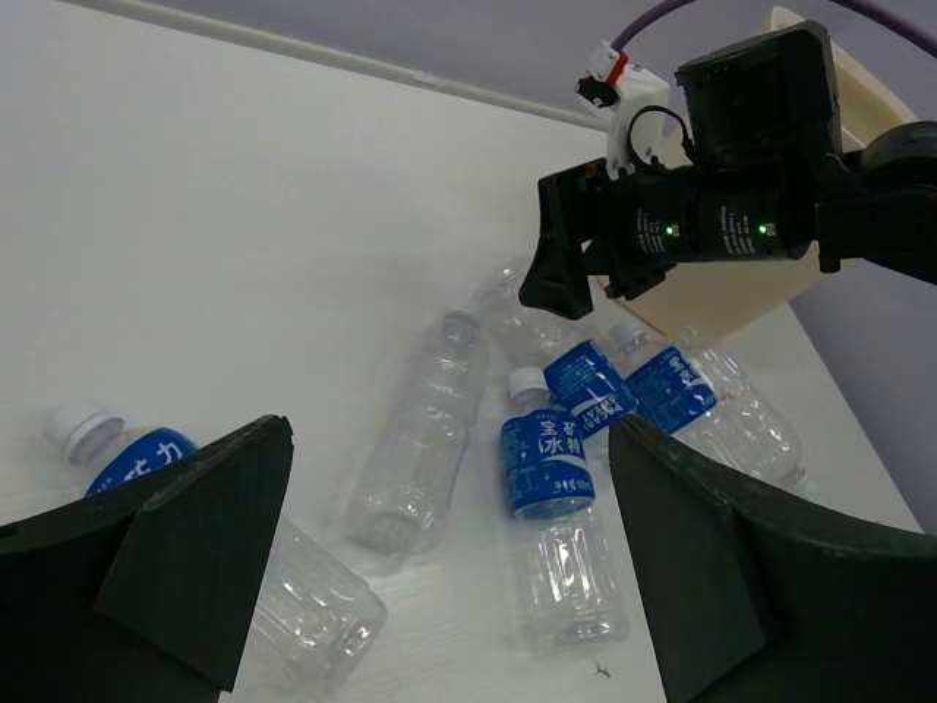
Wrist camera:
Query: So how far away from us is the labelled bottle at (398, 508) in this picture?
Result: About 39.0cm
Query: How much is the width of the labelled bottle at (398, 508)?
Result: About 6.1cm
